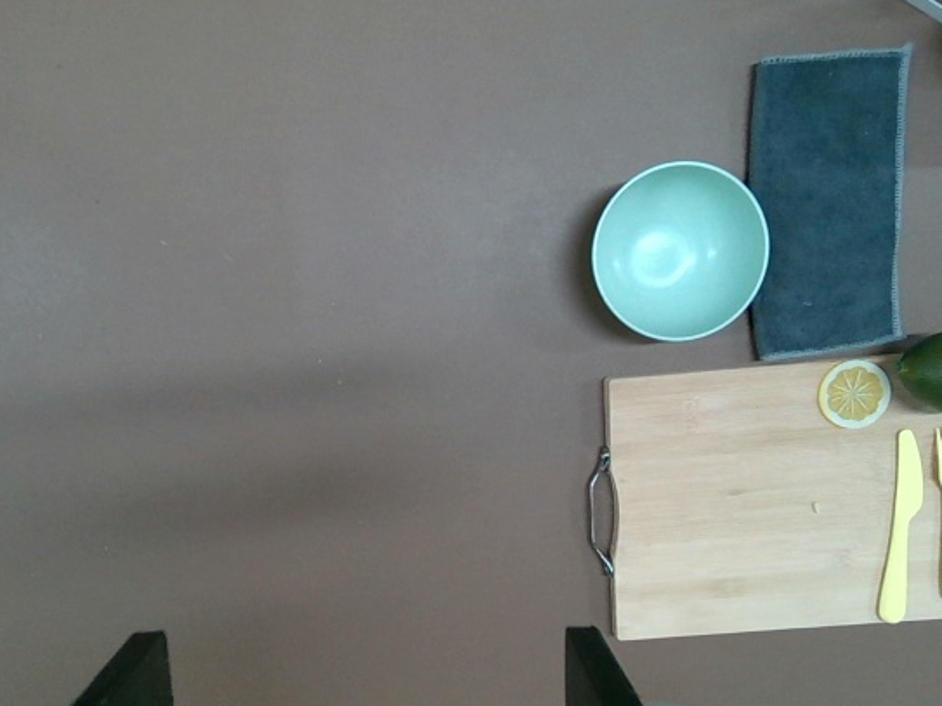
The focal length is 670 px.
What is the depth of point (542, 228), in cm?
55.4
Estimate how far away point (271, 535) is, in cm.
59.6
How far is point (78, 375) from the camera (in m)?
0.58
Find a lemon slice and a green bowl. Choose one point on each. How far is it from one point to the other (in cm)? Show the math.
Lemon slice: pixel (854, 391), depth ~ 55.4 cm
Green bowl: pixel (680, 236), depth ~ 54.0 cm
Offset in the image plane ~ 19.6 cm
Depth offset = 55.4 - 54.0 = 1.4 cm
Distance = sqrt(offset in the image plane**2 + depth offset**2) = sqrt(19.6**2 + 1.4**2) = 19.6 cm
